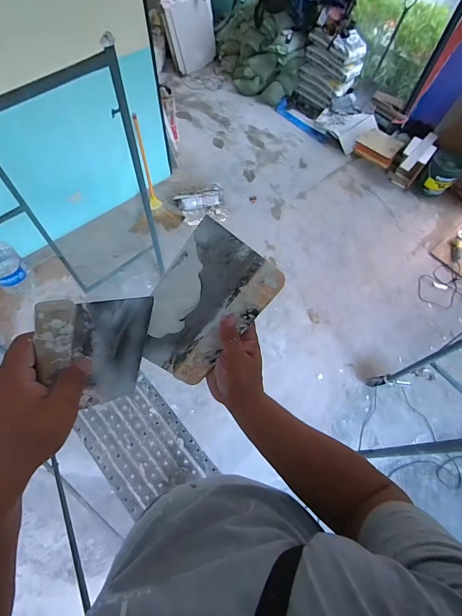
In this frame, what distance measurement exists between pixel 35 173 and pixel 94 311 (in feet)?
7.63

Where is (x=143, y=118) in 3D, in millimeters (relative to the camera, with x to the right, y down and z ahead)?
(-656, -1418, 2459)

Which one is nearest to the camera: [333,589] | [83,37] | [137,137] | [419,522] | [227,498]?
[333,589]

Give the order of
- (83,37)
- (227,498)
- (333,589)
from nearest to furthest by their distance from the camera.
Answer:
(333,589) → (227,498) → (83,37)

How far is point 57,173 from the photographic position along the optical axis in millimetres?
2194

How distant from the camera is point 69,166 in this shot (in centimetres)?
219.6

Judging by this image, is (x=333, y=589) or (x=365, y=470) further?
(x=365, y=470)

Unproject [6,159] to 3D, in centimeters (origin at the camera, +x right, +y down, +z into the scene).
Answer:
(-138.0, -90.8, 199.0)

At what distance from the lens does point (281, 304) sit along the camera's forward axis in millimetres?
2613

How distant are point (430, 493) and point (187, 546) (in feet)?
7.73

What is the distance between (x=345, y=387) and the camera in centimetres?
224.1

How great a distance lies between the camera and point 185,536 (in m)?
0.33

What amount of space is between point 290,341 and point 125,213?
1701 millimetres

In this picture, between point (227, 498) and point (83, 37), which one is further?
point (83, 37)

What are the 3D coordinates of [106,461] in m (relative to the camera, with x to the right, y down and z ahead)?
(-0.522, 0.641, 1.307)

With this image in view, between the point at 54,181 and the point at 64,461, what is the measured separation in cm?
184.6

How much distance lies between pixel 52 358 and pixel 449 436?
99.28 inches

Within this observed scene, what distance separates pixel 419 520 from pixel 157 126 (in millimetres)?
2881

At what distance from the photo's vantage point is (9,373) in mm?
277

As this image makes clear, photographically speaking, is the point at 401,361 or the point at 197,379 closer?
the point at 197,379

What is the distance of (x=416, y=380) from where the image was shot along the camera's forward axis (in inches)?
86.28

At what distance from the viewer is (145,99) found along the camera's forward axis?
2376 millimetres

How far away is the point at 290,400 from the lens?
220.9 centimetres
